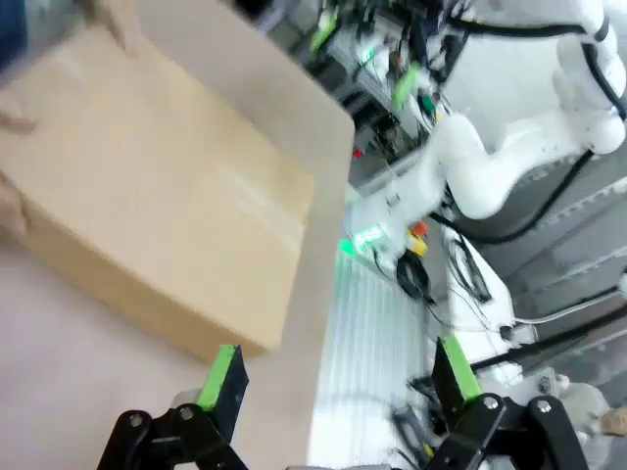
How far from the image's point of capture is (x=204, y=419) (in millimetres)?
93

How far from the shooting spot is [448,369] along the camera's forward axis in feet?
0.372

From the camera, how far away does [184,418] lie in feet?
0.309

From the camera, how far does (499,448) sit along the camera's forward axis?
0.082 m

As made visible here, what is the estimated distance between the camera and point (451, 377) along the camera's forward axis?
0.109 meters

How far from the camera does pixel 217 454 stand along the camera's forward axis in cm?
8.0

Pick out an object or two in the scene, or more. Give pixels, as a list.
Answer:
- box [148,225]

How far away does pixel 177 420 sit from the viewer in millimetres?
94
